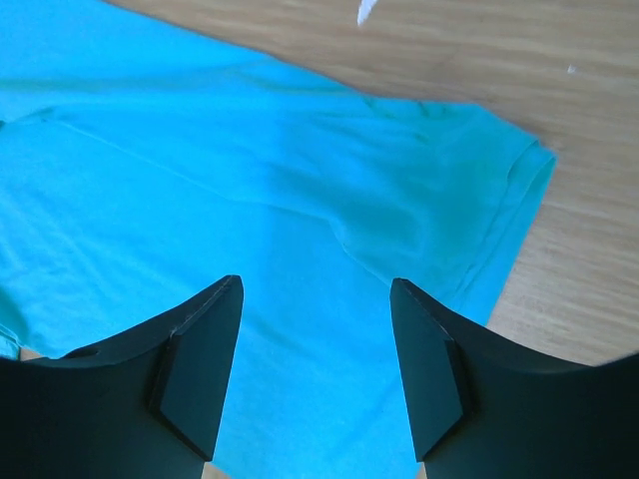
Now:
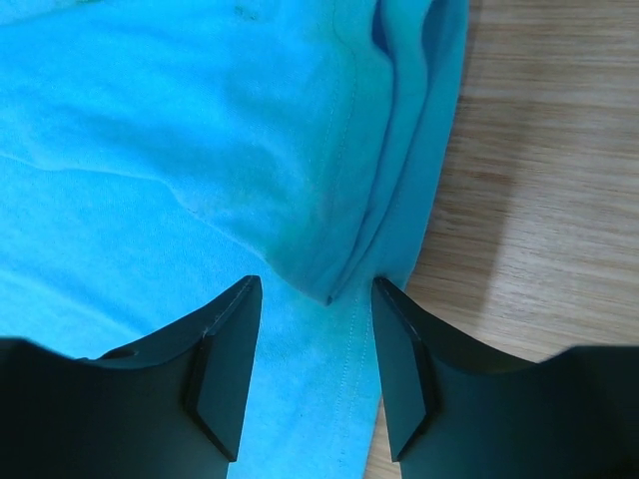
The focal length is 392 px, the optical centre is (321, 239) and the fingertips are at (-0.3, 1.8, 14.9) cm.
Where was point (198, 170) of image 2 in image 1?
[354, 214]
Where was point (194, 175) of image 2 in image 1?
[352, 220]
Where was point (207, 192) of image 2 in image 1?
[357, 230]
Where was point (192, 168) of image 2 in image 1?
[350, 213]
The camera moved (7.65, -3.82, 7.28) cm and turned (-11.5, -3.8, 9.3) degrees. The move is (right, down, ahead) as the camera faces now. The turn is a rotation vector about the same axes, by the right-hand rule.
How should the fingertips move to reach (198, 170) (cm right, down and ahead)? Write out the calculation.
Same point in image 1: (354, 214)
Lens distortion: small
Without the rotation = (354, 214) rotated by (11.5, 3.8, -9.3) degrees = (371, 125)
Disparity in x = 371 - 198 = 173 px
Pixels from centre = 371 - 321 = 50 px
Depth = (focal length · move right - pixels from centre · move ahead) / disparity = (392 · 7.65 - 50 · 7.28) / 173 = (2998.8 - 364) / 173 = 2634.8 / 173 = 15.2 cm
Right of the camera = (x - centre x) · depth / focal length = (198 - 321) · 15.2 / 392 = -4.8 cm
Down from the camera = (y - centre y) · depth / focal length = (170 - 239) · 15.2 / 392 = -2.7 cm
Offset = (right, down, depth) - fingertips = (-4.8, -2.7, 15.2) - (-0.3, 1.8, 14.9) = (-4.5, -4.5, 0.3) cm
Between the fingers? no
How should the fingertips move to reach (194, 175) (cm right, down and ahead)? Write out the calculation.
Same point in image 1: (352, 220)
Lens distortion: small
Without the rotation = (352, 220) rotated by (11.5, 3.8, -9.3) degrees = (370, 132)
Disparity in x = 370 - 194 = 176 px
Pixels from centre = 370 - 321 = 49 px
Depth = (focal length · move right - pixels from centre · move ahead) / disparity = (392 · 7.65 - 49 · 7.28) / 176 = (2998.8 - 356.72) / 176 = 2642.08 / 176 = 15.0 cm
Right of the camera = (x - centre x) · depth / focal length = (194 - 321) · 15.0 / 392 = -4.9 cm
Down from the camera = (y - centre y) · depth / focal length = (175 - 239) · 15.0 / 392 = -2.4 cm
Offset = (right, down, depth) - fingertips = (-4.9, -2.4, 15.0) - (-0.3, 1.8, 14.9) = (-4.6, -4.2, 0.1) cm
Between the fingers? no
